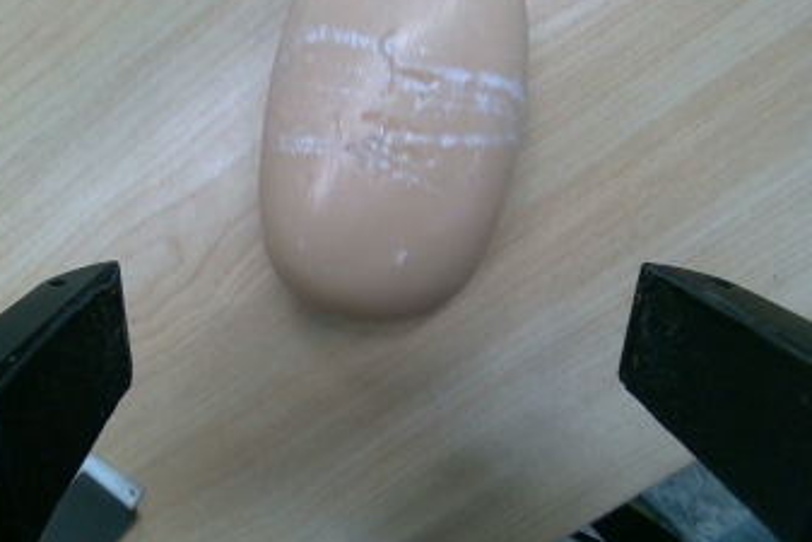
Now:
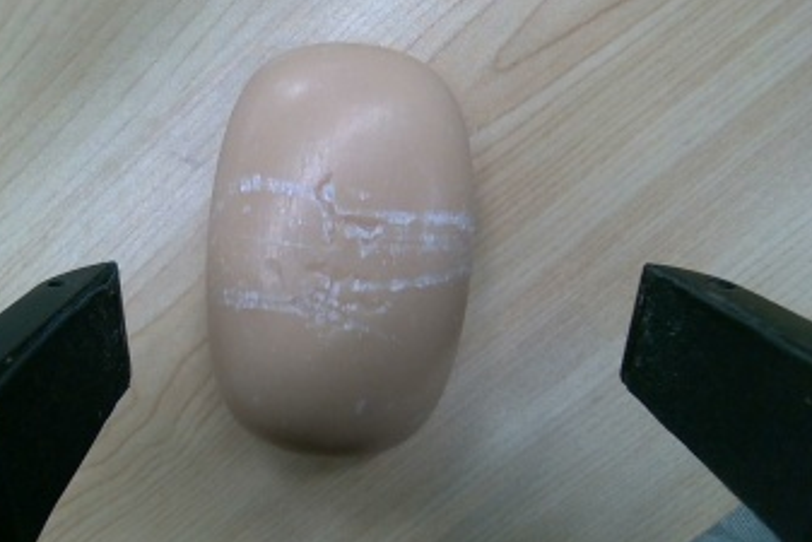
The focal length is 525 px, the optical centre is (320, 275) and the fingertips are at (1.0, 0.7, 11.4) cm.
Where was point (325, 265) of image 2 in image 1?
[381, 114]
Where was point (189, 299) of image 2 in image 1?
[243, 162]
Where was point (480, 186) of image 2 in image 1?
[534, 78]
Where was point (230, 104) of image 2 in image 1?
out of view
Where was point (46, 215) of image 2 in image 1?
[116, 76]
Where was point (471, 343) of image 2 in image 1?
[508, 232]
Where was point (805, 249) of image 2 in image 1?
out of view
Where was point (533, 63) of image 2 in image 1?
out of view
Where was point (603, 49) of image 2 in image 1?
out of view
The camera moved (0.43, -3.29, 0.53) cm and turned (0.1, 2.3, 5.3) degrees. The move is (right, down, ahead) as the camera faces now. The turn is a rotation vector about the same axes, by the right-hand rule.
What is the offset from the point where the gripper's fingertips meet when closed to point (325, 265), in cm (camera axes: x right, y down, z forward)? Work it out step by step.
In image 1: (381, 114)
Lens distortion: small
With the camera's turn undone = (381, 114) rotated by (-0.1, -2.3, -5.3) degrees = (345, 112)
Shift in y = 112 − 265 = -153 px
Pixels from centre = 112 − 275 = -163 px
Depth = (focal length × move down − pixels from centre × move ahead) ÷ shift = (525 × (-3.29) − (-163) × 0.53) ÷ (-153) = (-1727.25 − (-86.39)) ÷ (-153) = -1640.86 ÷ (-153) = 10.7 cm
Right of the camera = (x − centre x) × depth ÷ focal length = (325 − 320) × 10.7 ÷ 525 = 0.1 cm
Down from the camera = (y − centre y) × depth ÷ focal length = (265 − 275) × 10.7 ÷ 525 = -0.2 cm
From the fingertips = (right, down, depth) − fingertips = (0.1, -0.2, 10.7) − (1.0, 0.7, 11.4) = (-0.9, -0.9, -0.7) cm
Would closing now pinch that exact spot? maybe
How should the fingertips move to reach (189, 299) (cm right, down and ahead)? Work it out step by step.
In image 1: (243, 162)
Lens distortion: small
With the camera's turn undone = (243, 162) rotated by (-0.1, -2.3, -5.3) degrees = (211, 171)
Shift in y = 171 − 299 = -128 px
Pixels from centre = 171 − 275 = -104 px
Depth = (focal length × move down − pixels from centre × move ahead) ÷ shift = (525 × (-3.29) − (-104) × 0.53) ÷ (-128) = (-1727.25 − (-55.12)) ÷ (-128) = -1672.13 ÷ (-128) = 13.1 cm
Right of the camera = (x − centre x) × depth ÷ focal length = (189 − 320) × 13.1 ÷ 525 = -3.3 cm
Down from the camera = (y − centre y) × depth ÷ focal length = (299 − 275) × 13.1 ÷ 525 = 0.6 cm
From the fingertips = (right, down, depth) − fingertips = (-3.3, 0.6, 13.1) − (1.0, 0.7, 11.4) = (-4.3, -0.1, 1.7) cm
Would closing now pinch that exact spot? no
